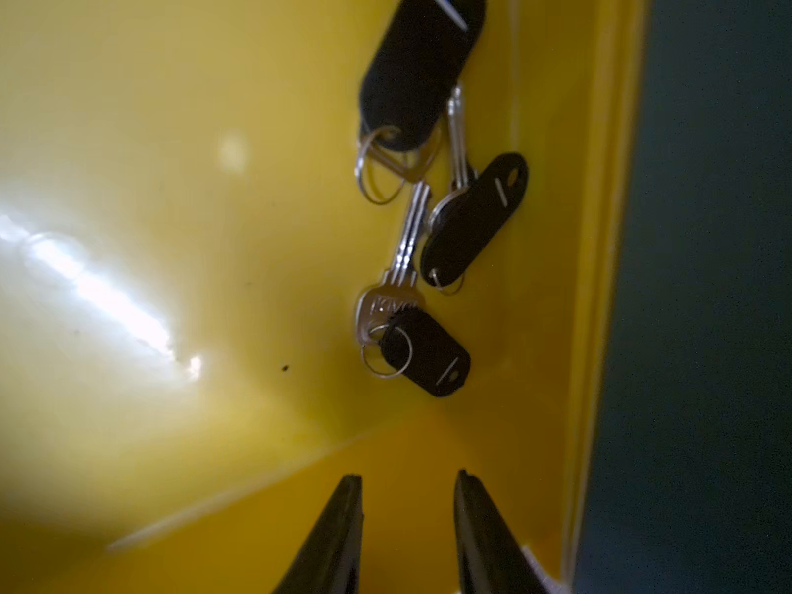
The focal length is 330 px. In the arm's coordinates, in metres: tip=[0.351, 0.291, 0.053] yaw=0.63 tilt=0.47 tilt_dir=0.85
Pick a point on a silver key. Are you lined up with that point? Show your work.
Silver key: pixel (397, 293)
Going straight down, the gripper lands at: (366, 407)
Offset right in the image ≈ 0.012 m
Offset up in the image ≈ 0.043 m
Image right, in the arm's axes = (cos(yaw), sin(yaw)) = (cos(0.63), sin(0.63)) = (0.808, 0.589)
Image up, in the arm's axes = (-sin(yaw), cos(yaw)) = (-0.589, 0.808)
Move = offset right × image right + offset up × image up = 0.012 × (0.808, 0.589) + 0.043 × (-0.589, 0.808) = (-0.016, 0.042) m
Goal = tip + move = (0.351, 0.291) + (-0.016, 0.042) = (0.335, 0.333) m
Distance to move = √((-0.016)² + 0.042²) = 0.045 m
Lined up (within 0.02 m)? 0.045 ≥ 0.02, so no
